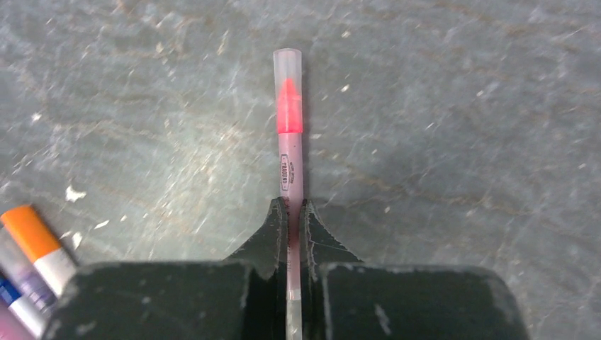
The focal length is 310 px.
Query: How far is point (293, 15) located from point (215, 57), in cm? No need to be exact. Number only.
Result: 4
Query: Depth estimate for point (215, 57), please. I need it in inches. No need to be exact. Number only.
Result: 6
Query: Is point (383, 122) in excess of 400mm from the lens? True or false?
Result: False
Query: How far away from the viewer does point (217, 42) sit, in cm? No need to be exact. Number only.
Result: 15
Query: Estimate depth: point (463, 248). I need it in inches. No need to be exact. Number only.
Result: 6
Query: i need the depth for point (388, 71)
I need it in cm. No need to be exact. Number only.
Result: 15
